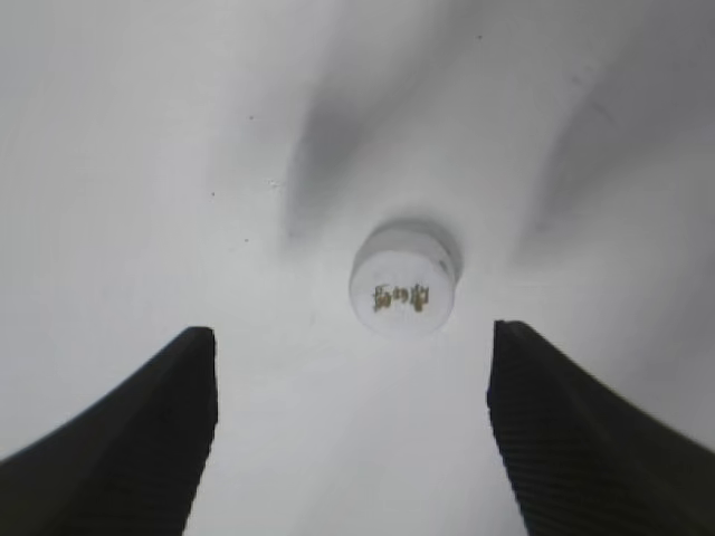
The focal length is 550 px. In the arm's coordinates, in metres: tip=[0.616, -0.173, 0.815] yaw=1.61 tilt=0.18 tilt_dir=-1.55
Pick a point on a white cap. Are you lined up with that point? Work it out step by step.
White cap: pixel (403, 281)
Going straight down, the gripper lands at: (371, 301)
Offset right in the picture: about 0.008 m
Offset up in the picture: about 0.006 m
Picture right, in the arm's axes = (cos(yaw), sin(yaw)) = (cos(1.61), sin(1.61)) = (-0.039, 0.999)
Picture up, in the arm's axes = (-sin(yaw), cos(yaw)) = (-0.999, -0.039)
Move = offset right * picture right + offset up * picture up = 0.008 * (-0.039, 0.999) + 0.006 * (-0.999, -0.039) = (-0.006, 0.008) m
Goal = tip + move = (0.616, -0.173) + (-0.006, 0.008) = (0.610, -0.165) m
Length of the move = sqrt((-0.006)^2 + 0.008^2) = 0.010 m
Lined up (within 0.02 m)? 0.010 < 0.02, so yes
